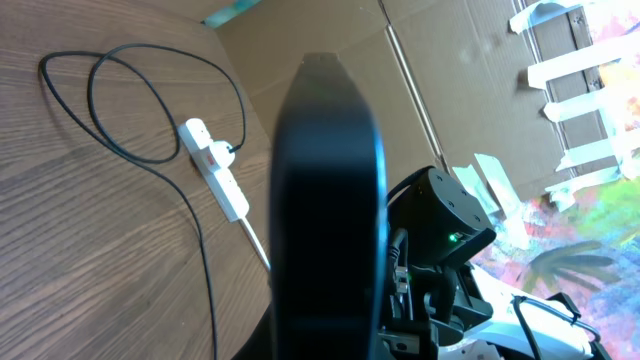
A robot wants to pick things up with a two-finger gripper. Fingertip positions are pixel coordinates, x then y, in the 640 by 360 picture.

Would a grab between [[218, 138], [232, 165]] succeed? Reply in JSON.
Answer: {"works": true}

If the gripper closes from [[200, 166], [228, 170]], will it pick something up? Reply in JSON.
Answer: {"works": true}

